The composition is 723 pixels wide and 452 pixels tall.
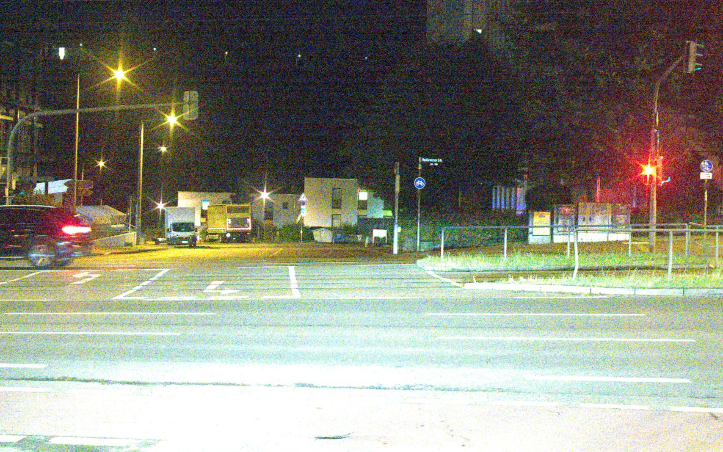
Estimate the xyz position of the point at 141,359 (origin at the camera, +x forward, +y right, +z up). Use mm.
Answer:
(14551, -2202, -1328)

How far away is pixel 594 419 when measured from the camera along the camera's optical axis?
11.0 metres

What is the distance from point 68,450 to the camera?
30.1 ft

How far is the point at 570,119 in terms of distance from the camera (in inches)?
2014

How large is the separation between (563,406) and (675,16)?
46.4m

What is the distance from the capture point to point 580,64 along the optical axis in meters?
52.0

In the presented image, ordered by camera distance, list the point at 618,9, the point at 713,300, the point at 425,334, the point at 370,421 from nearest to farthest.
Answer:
the point at 370,421
the point at 425,334
the point at 713,300
the point at 618,9

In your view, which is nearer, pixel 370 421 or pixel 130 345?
pixel 370 421

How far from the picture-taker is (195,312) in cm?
2060

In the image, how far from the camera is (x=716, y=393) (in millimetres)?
12693

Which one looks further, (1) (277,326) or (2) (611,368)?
(1) (277,326)

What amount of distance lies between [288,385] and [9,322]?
7.53 m

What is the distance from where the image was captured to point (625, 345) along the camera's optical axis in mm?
16484

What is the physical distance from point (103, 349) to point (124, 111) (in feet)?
124

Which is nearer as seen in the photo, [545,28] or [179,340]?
[179,340]

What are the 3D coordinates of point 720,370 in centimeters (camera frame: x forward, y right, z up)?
(1441, 357, -142)

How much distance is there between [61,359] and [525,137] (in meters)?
42.6

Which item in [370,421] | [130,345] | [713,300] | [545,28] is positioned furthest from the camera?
[545,28]

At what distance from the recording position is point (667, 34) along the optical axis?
51.3 m

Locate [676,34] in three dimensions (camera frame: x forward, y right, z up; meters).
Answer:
(52.45, 11.40, 6.88)

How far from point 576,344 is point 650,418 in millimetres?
5402

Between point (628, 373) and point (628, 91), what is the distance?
40.0m

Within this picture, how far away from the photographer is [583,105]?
50.8m
